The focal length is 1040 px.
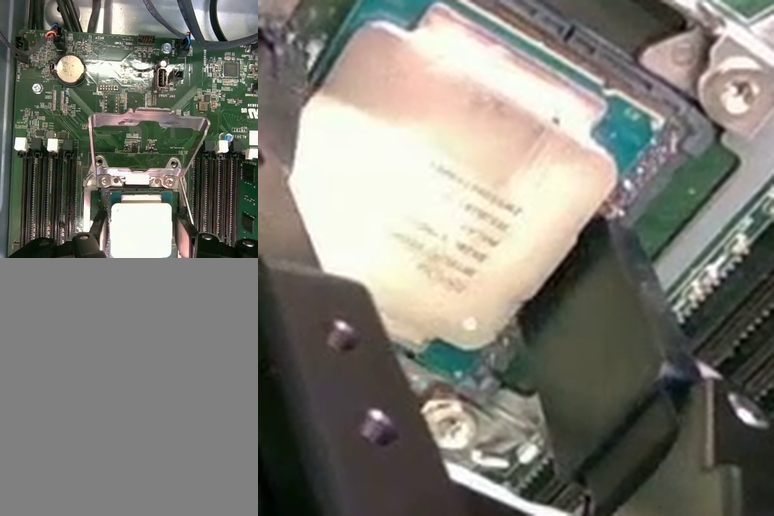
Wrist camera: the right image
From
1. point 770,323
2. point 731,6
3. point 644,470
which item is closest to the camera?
point 644,470

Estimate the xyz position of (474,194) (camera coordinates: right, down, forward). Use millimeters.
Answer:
(-6, -9, 146)

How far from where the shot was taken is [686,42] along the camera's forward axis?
14.5 cm

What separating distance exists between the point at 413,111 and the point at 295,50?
0.019m

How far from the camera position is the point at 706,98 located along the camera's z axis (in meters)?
0.148

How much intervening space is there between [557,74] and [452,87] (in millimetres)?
15

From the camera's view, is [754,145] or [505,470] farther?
[505,470]

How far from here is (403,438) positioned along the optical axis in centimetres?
8.0

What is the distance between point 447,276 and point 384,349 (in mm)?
62

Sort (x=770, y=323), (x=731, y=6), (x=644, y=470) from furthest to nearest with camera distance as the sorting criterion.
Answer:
(x=770, y=323) > (x=731, y=6) > (x=644, y=470)

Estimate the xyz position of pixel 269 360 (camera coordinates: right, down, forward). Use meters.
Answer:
(-0.019, 0.008, 0.080)

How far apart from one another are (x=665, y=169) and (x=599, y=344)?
1.18 inches

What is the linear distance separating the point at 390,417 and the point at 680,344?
60mm

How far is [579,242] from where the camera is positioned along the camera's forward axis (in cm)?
15.4

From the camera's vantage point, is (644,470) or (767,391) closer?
(644,470)

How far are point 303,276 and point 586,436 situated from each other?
56 millimetres

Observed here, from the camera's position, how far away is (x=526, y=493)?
18.5 cm

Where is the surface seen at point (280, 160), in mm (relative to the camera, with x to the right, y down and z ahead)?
(-28, -11, 120)

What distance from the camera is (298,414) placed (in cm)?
7.6

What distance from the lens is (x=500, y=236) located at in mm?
149

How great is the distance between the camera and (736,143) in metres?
0.155

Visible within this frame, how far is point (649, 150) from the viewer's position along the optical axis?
15.2 cm
